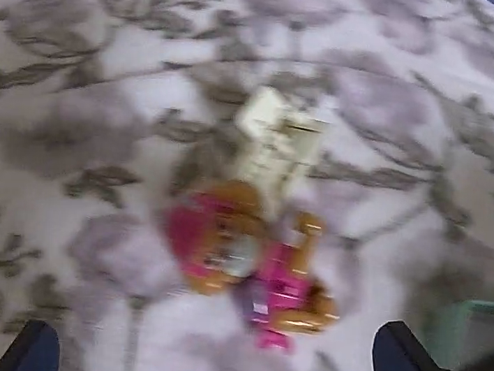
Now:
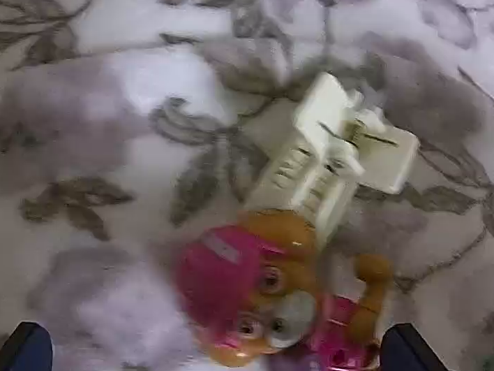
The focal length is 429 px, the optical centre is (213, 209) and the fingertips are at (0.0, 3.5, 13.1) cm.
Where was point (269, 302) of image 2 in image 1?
[226, 241]
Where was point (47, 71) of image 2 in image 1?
[80, 92]
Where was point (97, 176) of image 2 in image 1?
[116, 165]
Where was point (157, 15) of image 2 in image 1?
[160, 47]
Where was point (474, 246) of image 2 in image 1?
[416, 215]
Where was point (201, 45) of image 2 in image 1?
[192, 69]
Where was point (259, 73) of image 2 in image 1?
[233, 87]
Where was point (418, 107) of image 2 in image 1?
[367, 106]
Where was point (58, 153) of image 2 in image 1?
[88, 150]
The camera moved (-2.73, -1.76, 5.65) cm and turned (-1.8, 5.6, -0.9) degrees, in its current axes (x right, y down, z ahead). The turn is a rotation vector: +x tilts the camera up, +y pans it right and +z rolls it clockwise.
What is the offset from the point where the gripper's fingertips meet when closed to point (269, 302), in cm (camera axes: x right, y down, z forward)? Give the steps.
Match in image 1: (226, 241)
Lens distortion: small
Without the rotation = (226, 241) rotated by (1.8, -5.6, 0.9) degrees = (184, 227)
Parallax in x = 184 - 269 = -85 px
Pixels from centre = 184 - 213 = -29 px
Depth = (focal length * move right - pixels from centre * move ahead) / parallax = (429 * (-2.73) - (-29) * 5.65) / (-85) = (-1171.17 - (-163.85)) / (-85) = -1007.32 / (-85) = 11.9 cm
Right of the camera = (x - centre x) * depth / focal length = (269 - 213) * 11.9 / 429 = 1.6 cm
Down from the camera = (y - centre y) * depth / focal length = (302 - 209) * 11.9 / 429 = 2.6 cm
From the fingertips = (right, down, depth) - fingertips = (1.6, 2.6, 11.9) - (0.0, 3.5, 13.1) = (1.6, -0.9, -1.2) cm
Would the fingertips close on that exact spot? maybe
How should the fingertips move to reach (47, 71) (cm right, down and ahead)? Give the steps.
Match in image 1: (80, 92)
Lens distortion: too large to triangulate
Estimated depth: about 14.0 cm
Right of the camera: about -5.9 cm
Down from the camera: about -4.9 cm
From the fingertips = (right, down, depth) - fingertips = (-5.9, -4.9, 14.0) - (0.0, 3.5, 13.1) = (-5.9, -8.4, 0.9) cm
Would the fingertips close on that exact spot? no
